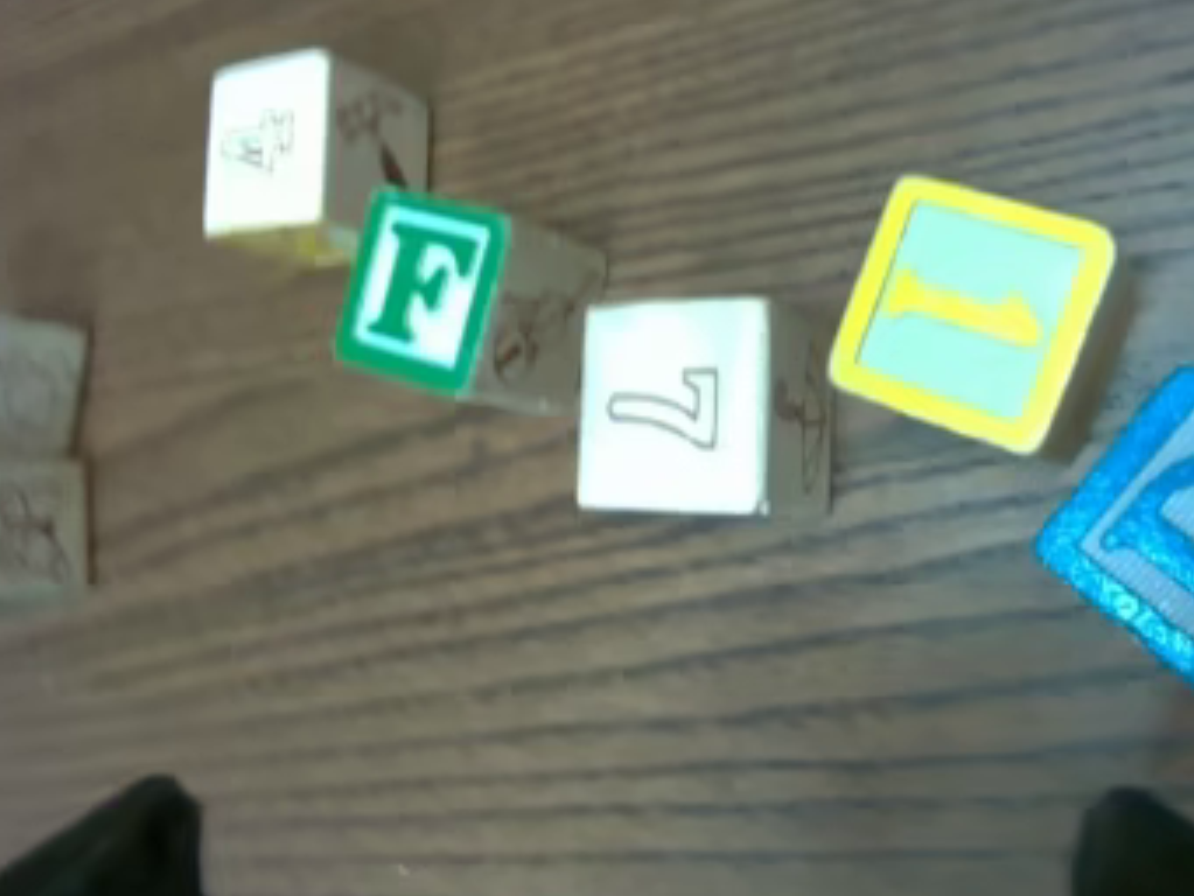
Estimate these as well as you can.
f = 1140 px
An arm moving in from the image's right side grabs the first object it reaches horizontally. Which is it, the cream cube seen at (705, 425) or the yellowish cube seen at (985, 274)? the yellowish cube
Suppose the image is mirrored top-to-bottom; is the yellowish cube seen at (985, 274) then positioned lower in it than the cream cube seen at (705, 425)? yes
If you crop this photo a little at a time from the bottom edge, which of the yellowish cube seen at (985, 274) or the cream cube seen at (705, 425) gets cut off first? the cream cube
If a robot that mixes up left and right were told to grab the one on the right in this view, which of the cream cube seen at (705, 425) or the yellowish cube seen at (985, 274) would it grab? the cream cube
